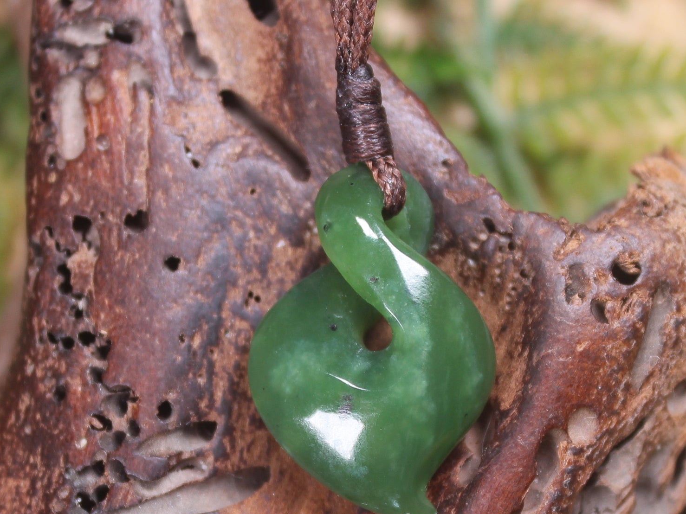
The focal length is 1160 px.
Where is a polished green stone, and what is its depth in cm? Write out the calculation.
Position in the image: (355, 382)
Opposite edges: (365, 167), (376, 512)
Size in the image = sqrt((376 - 365)**2 + (512 - 167)**2) = 345 px
Real size ~ 3.4 cm
Depth = focal length * real size / size in the image = 1160 * 3.4 / 345 = 11.4 cm
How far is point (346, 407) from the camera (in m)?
0.11
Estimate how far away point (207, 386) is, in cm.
12.4
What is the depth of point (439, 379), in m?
0.11
